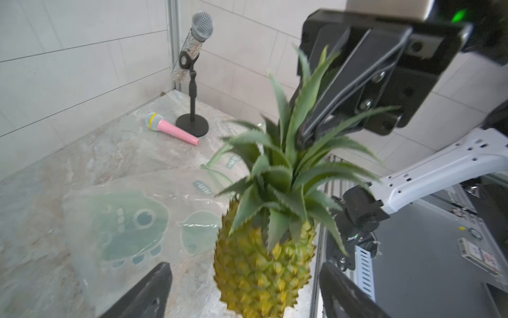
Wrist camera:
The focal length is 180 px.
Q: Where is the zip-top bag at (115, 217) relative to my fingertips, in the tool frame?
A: 0.287m left; 0.180m down; 0.236m forward
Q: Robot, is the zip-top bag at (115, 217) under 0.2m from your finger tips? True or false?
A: False
